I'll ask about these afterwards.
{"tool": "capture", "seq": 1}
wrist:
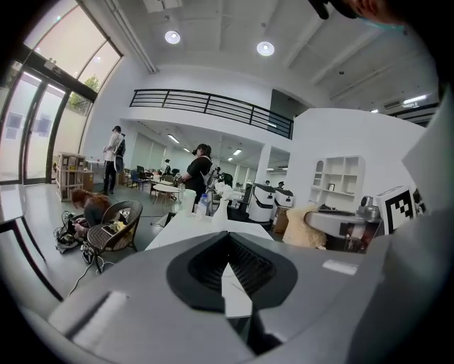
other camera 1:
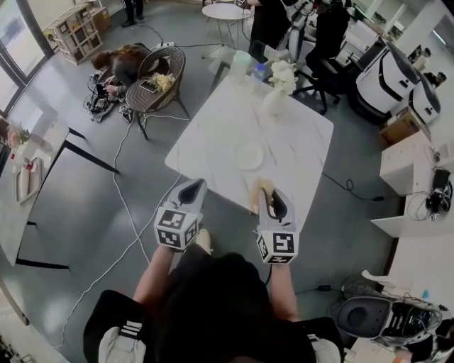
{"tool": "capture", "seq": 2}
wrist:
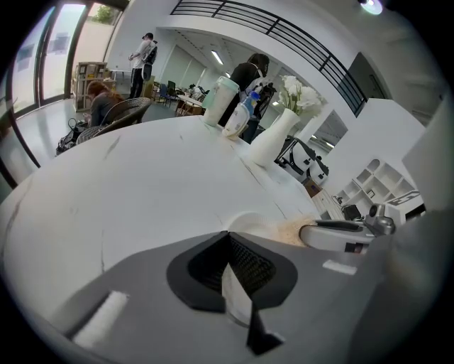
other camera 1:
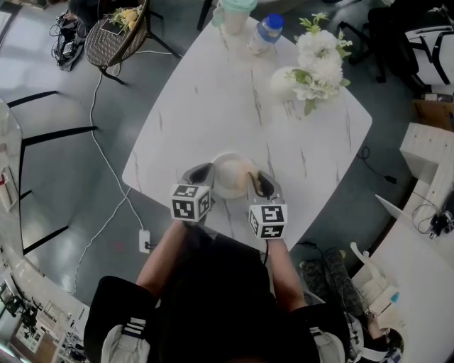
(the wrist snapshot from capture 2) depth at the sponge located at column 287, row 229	0.14 metres
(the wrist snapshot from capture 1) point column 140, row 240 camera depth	1.17 metres
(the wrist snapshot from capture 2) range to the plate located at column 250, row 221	0.15 metres
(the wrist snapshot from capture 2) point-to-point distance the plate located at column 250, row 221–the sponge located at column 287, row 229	0.06 metres
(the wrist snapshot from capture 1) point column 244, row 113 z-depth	3.19 metres
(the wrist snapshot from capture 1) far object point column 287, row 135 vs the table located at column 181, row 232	Point column 287, row 135
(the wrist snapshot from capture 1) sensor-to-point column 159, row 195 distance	3.21 metres
